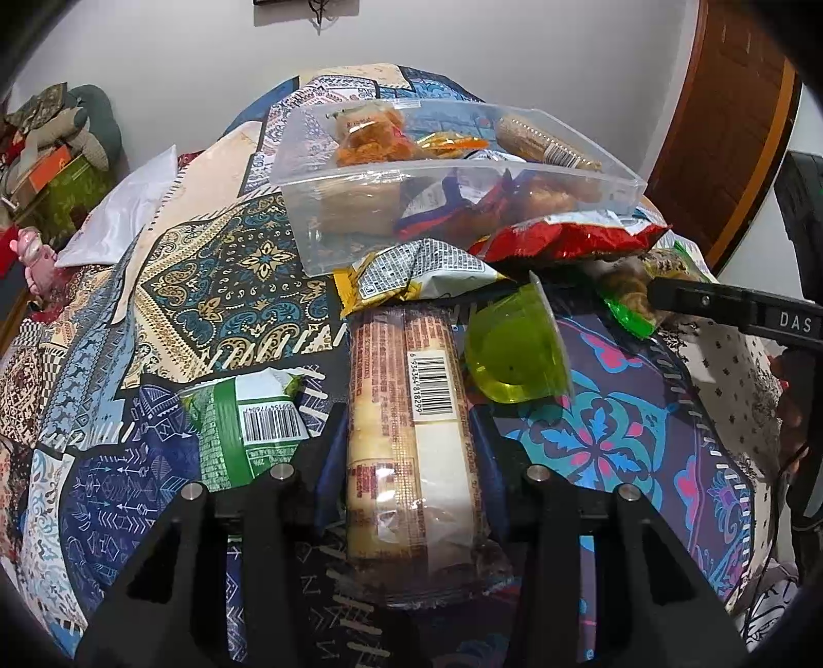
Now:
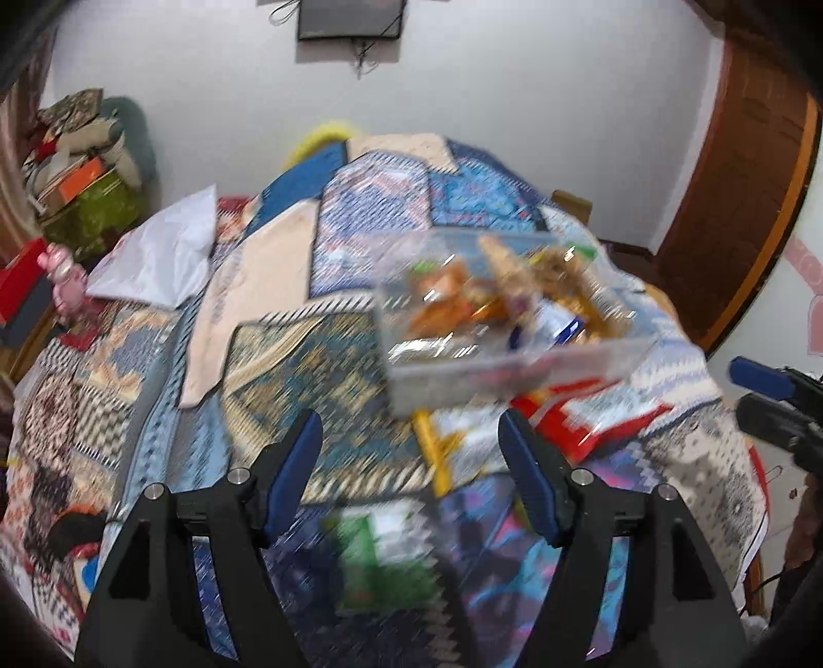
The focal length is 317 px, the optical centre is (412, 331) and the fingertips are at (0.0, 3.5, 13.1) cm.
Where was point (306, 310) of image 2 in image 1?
[235, 203]
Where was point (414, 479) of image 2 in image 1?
[319, 339]
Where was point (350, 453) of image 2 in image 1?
[249, 318]
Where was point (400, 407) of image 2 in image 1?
[315, 267]
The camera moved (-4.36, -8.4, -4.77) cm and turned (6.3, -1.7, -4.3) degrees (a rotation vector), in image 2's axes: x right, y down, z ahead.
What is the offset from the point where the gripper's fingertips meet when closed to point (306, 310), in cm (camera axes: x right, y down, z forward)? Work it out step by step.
Match in image 1: (235, 203)
Lens distortion: too large to triangulate
Depth ≈ 31.3 cm
Right of the camera ≈ -10.9 cm
Down from the camera ≈ -2.2 cm
From the fingertips = (right, down, depth) - fingertips = (-10.9, -2.2, 31.3) - (0.0, 3.5, 13.1) = (-10.9, -5.7, 18.2) cm
Is that point where the fingertips would close? no
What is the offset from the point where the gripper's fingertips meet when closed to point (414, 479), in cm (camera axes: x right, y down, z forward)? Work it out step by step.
Match in image 1: (319, 339)
Lens distortion: too large to triangulate
Depth ≈ 20.1 cm
Right of the camera ≈ 0.1 cm
Down from the camera ≈ 10.1 cm
From the fingertips = (right, down, depth) - fingertips = (0.1, 10.1, 20.1) - (0.0, 3.5, 13.1) = (0.1, 6.6, 7.0) cm
Is that point where the fingertips would close? no
